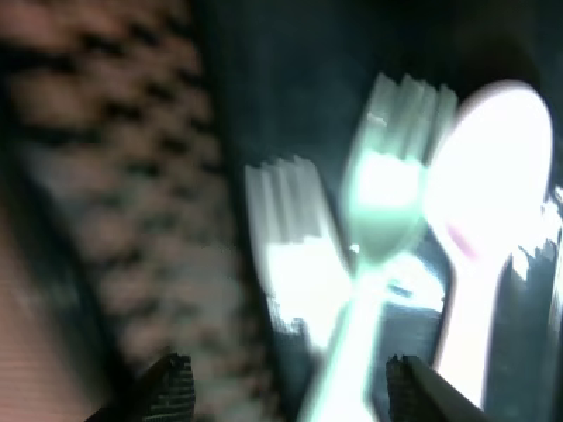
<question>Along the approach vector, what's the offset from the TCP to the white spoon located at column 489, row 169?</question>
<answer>Approximately 5.6 centimeters.</answer>
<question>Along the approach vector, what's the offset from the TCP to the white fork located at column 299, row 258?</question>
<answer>Approximately 6.8 centimeters.</answer>
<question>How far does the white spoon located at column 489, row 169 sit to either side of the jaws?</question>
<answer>Best guess: 6.0 centimeters right.</answer>
